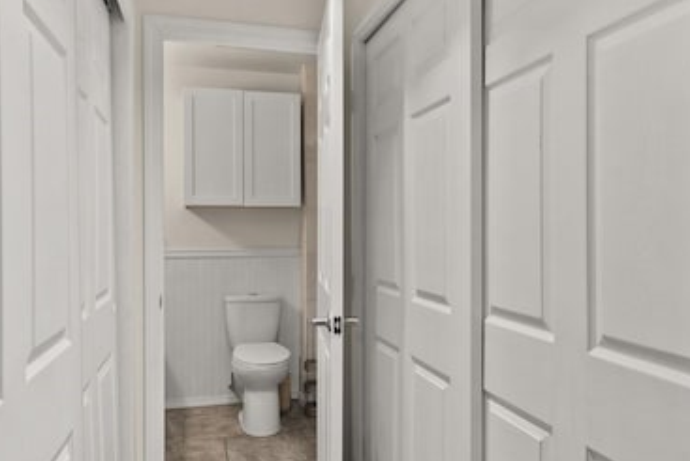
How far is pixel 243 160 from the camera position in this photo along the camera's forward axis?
3684mm

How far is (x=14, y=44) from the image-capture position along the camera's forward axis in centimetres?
87

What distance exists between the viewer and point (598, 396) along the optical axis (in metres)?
1.04

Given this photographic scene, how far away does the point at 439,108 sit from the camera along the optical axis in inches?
65.0

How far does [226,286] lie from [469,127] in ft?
8.93

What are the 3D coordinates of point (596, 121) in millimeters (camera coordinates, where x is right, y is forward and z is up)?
(481, 1056, 207)

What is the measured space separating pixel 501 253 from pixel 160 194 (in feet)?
4.97

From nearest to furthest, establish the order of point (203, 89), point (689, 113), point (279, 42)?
1. point (689, 113)
2. point (279, 42)
3. point (203, 89)

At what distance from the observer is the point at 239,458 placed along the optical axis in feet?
9.68

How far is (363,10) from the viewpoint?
2.35m

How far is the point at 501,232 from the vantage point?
4.54ft

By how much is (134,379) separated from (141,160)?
0.89 metres

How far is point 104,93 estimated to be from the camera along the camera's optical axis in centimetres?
182

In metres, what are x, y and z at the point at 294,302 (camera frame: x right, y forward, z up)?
(-0.36, 3.93, -0.51)

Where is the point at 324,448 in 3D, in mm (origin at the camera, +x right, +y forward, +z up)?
(-73, 1979, -782)

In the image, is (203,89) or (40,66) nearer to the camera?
(40,66)

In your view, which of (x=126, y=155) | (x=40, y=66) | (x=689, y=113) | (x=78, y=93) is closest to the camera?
(x=689, y=113)

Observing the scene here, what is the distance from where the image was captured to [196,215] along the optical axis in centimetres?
383

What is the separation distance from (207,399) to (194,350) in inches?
13.7

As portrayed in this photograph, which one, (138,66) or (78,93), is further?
(138,66)

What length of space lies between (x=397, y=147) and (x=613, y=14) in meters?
1.02

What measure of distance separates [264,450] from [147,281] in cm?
131

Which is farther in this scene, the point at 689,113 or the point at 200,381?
the point at 200,381
